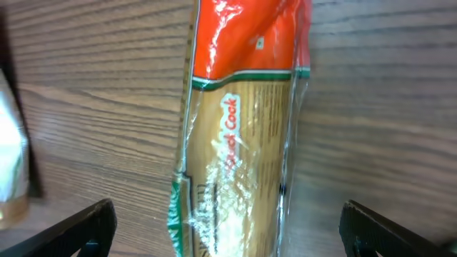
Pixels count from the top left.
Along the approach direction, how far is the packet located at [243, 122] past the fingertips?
1.1in
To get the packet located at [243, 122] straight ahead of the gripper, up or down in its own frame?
up
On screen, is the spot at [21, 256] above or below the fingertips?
below
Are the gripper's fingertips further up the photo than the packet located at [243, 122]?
no
